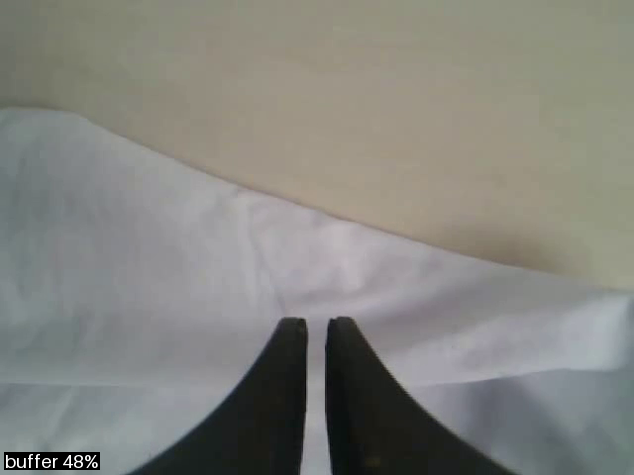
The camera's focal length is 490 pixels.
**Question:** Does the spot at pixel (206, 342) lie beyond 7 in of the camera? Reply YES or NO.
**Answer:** YES

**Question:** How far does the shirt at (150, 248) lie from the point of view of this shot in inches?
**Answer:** 9.7

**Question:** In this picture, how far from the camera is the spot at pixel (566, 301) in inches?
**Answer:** 8.1

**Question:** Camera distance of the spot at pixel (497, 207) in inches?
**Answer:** 8.3

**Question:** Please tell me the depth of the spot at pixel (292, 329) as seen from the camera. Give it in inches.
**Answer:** 4.2

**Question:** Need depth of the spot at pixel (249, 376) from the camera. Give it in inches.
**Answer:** 3.5

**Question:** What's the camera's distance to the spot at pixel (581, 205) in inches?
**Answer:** 8.1

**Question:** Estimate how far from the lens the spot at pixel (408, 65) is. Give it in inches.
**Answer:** 8.7

